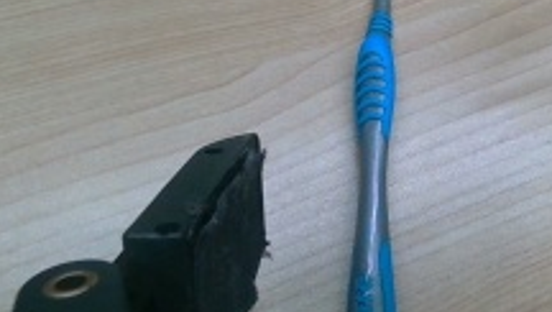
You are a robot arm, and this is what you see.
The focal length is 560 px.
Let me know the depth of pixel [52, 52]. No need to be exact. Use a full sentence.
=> Seen from the camera, pixel [52, 52] lies at a depth of 0.20 m.
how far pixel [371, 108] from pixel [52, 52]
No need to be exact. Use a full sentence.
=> Going straight from pixel [371, 108] to pixel [52, 52] covers 0.11 m.
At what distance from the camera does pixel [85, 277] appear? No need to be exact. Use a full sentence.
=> The distance between the lens and pixel [85, 277] is 0.07 m.
